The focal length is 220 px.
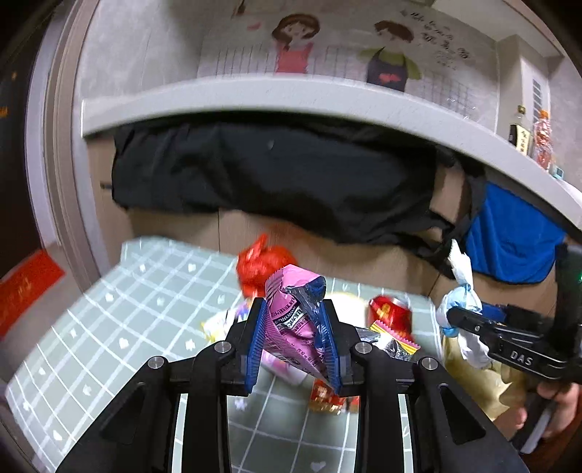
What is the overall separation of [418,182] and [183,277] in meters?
0.416

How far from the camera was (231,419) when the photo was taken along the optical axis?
0.177 metres

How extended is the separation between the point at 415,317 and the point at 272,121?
1.305 feet

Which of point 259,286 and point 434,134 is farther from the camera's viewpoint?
point 259,286

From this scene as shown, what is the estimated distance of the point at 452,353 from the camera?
266mm

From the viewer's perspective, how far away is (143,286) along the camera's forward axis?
32.6 cm

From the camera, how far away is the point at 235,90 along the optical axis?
27.1 cm

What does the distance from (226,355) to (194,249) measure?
0.413 metres

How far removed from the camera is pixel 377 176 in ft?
0.944

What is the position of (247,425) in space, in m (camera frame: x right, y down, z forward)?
(-0.047, 0.188, 0.175)

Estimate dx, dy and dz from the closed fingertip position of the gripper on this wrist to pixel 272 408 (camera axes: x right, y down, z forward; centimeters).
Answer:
(-2.1, 14.3, 6.7)

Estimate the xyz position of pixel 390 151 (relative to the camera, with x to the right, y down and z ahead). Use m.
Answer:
(0.138, -0.133, 0.274)

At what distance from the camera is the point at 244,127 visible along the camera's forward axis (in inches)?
12.28

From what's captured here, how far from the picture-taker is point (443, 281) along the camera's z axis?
0.359 meters

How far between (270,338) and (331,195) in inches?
9.12

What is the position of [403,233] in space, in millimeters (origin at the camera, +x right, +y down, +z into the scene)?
(184, -21, 337)

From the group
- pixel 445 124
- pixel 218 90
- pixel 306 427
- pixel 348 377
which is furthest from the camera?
pixel 218 90

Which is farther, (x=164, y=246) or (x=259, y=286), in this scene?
(x=164, y=246)

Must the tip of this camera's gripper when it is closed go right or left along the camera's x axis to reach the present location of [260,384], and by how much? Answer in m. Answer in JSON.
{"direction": "left", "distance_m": 0.036}

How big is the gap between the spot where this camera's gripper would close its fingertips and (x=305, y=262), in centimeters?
28.2

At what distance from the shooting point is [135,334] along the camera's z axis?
0.794ft

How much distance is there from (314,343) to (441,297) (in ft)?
1.312

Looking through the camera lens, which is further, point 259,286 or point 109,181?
point 109,181

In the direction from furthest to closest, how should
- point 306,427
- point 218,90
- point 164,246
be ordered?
1. point 164,246
2. point 218,90
3. point 306,427

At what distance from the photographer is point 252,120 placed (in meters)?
0.308

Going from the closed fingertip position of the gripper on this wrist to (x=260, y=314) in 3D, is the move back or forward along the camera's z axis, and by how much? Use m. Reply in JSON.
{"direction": "back", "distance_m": 0.026}

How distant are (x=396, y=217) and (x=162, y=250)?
452mm
